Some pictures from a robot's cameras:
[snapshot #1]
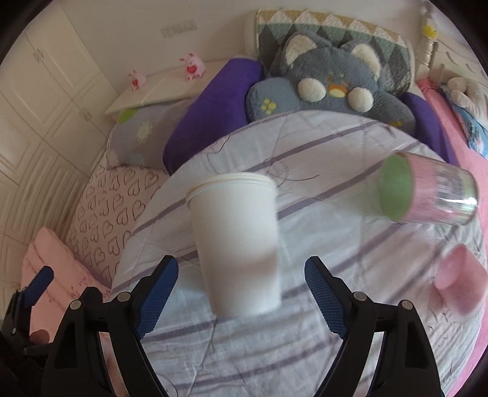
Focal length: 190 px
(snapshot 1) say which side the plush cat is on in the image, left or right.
right
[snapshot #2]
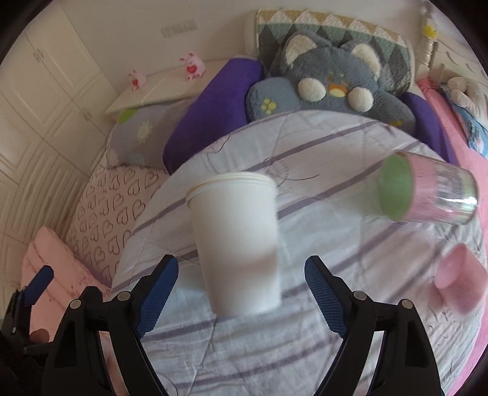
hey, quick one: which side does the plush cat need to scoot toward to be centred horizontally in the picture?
left
